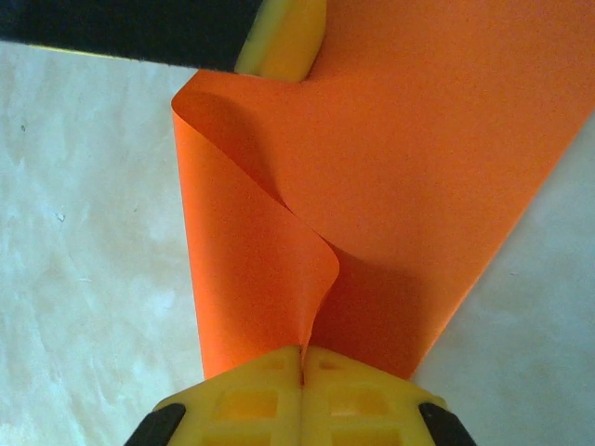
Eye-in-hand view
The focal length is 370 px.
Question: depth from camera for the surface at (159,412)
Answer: ~0.061 m

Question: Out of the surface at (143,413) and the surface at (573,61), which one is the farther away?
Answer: the surface at (143,413)

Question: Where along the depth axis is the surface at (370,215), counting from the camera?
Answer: ~0.088 m

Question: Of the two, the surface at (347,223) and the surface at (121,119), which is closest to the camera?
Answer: the surface at (347,223)

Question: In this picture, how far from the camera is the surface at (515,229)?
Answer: ~0.075 m

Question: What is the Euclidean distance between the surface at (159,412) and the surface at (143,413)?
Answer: ~0.077 m

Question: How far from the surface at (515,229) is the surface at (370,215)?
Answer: ~0.031 m

